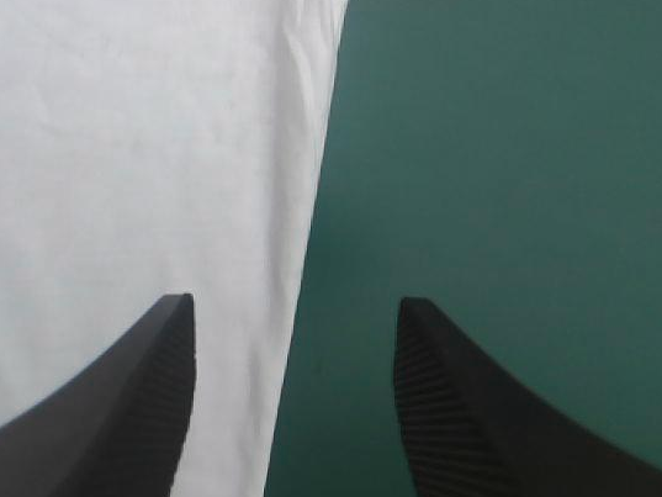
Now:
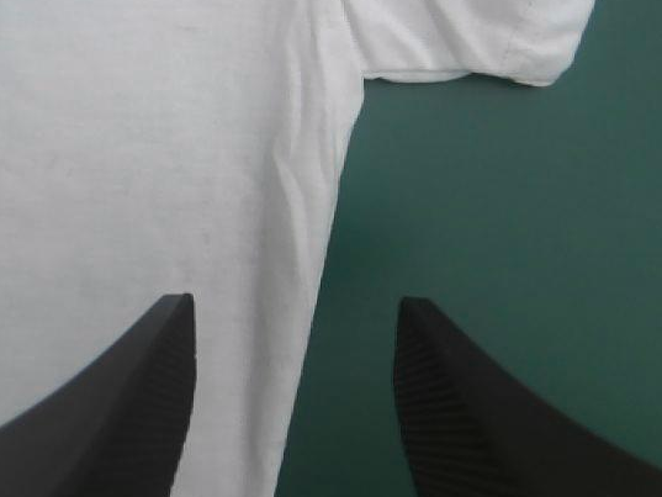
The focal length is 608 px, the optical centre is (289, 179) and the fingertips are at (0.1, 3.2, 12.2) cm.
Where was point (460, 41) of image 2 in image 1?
out of view
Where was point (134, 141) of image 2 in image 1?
[170, 24]
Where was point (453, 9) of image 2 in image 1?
out of view
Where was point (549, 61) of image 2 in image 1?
out of view
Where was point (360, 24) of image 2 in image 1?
out of view
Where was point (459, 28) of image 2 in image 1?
out of view
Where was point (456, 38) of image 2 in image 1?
out of view
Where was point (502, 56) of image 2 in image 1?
out of view
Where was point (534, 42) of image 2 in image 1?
out of view
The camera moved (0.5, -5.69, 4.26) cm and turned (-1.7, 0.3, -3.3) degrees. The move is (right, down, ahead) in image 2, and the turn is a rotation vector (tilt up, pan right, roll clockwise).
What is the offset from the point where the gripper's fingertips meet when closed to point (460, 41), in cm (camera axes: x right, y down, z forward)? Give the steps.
Match in image 1: out of view, so can't triangulate
Estimated depth ~ 18.3 cm
Right of the camera = (x - centre x) * depth / focal length = (460 - 289) * 18.3 / 608 = 5.1 cm
Down from the camera = (y - centre y) * depth / focal length = (41 - 179) * 18.3 / 608 = -4.2 cm
Offset = (right, down, depth) - fingertips = (5.1, -4.2, 18.3) - (0.1, 3.2, 12.2) = (5.0, -7.4, 6.1) cm
Would the fingertips close on that exact spot? no
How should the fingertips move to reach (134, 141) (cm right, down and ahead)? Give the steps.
Match in image 1: (170, 24)
Lens distortion: small
Corrected for the turn = (170, 24) rotated by (1.7, -0.3, 3.3) degrees = (175, -2)
Parallax in y = -2 - 141 = -143 px
Pixels from centre = -2 - 179 = -181 px
Depth = (focal length * move down - pixels from centre * move ahead) / parallax = (608 * (-5.69) - (-181) * 4.26) / (-143) = (-3459.52 - (-771.06)) / (-143) = -2688.46 / (-143) = 18.8 cm
Right of the camera = (x - centre x) * depth / focal length = (134 - 289) * 18.8 / 608 = -4.8 cm
Down from the camera = (y - centre y) * depth / focal length = (141 - 179) * 18.8 / 608 = -1.2 cm
Offset = (right, down, depth) - fingertips = (-4.8, -1.2, 18.8) - (0.1, 3.2, 12.2) = (-4.9, -4.4, 6.6) cm
Would the fingertips close on that exact spot? no
